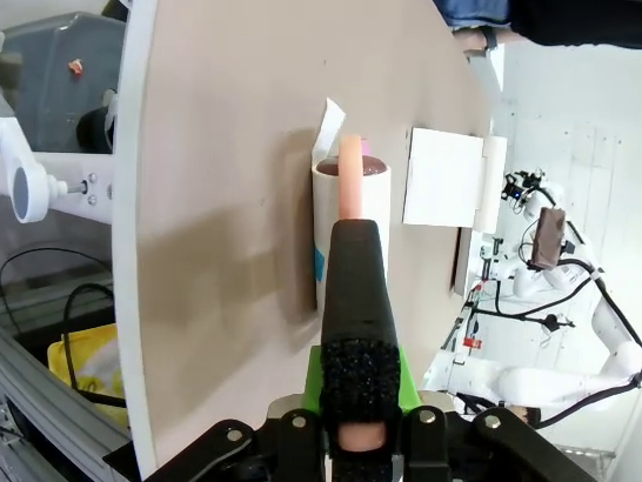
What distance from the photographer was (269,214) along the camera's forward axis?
21.9 cm

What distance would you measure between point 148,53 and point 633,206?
397.4cm

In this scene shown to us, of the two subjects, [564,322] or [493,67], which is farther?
[564,322]

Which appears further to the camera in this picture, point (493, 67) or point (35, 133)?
point (493, 67)

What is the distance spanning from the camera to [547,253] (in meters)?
1.040

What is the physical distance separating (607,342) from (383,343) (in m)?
1.264

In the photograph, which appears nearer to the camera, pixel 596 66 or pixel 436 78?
pixel 436 78

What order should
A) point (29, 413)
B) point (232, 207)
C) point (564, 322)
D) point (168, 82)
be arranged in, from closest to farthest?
point (168, 82), point (232, 207), point (29, 413), point (564, 322)

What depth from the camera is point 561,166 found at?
3.312 m

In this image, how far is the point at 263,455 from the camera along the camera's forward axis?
90 millimetres

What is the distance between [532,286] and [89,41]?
2099 millimetres

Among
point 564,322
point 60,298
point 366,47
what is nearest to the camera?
point 366,47

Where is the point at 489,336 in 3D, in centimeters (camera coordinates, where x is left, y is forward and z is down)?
(-156.5, 369.3, 89.7)

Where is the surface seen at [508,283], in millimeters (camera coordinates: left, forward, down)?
(-1153, 2449, 268)

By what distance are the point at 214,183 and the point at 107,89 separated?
636mm

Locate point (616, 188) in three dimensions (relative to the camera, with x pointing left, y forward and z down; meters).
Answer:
(-2.558, 3.056, -0.439)

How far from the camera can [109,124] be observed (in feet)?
2.038

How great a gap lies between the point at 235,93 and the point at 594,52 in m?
4.088

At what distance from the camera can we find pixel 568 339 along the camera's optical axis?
3321mm

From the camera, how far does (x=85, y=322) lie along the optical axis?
34.48 inches

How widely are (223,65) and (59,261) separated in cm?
104.6

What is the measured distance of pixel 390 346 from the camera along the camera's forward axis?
10.5 centimetres

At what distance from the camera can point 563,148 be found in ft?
10.766
